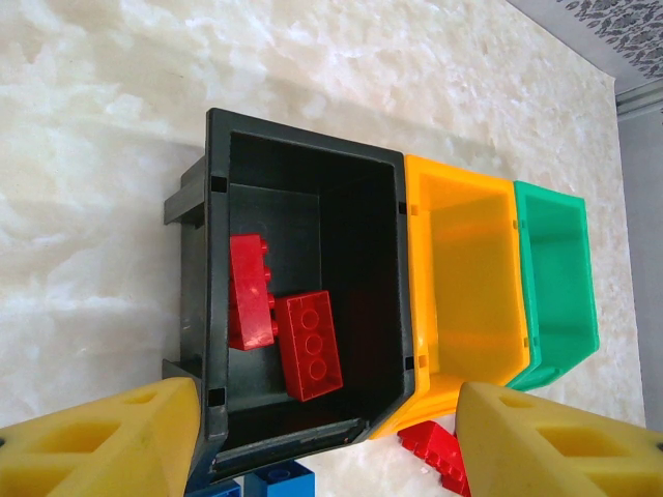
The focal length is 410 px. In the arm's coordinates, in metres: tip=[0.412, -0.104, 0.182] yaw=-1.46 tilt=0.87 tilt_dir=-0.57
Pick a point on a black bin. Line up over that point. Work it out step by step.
Black bin: at (312, 166)
Spot straight below the gripper: (148, 354)
Offset right in the picture ~ 0.067 m
Offset up in the picture ~ 0.107 m
Picture right, in the arm's axes = (cos(yaw), sin(yaw)) = (cos(-1.46), sin(-1.46)) = (0.111, -0.994)
Picture up, in the arm's axes = (-sin(yaw), cos(yaw)) = (0.994, 0.111)
Move = offset right * picture right + offset up * picture up = 0.067 * (0.111, -0.994) + 0.107 * (0.994, 0.111) = (0.114, -0.055) m
Goal = tip + move = (0.412, -0.104) + (0.114, -0.055) = (0.526, -0.159) m
Length of the move = sqrt(0.114**2 + (-0.055)**2) = 0.127 m
Lined up before the move (within 0.02 m)? 0.127 >= 0.02, so no
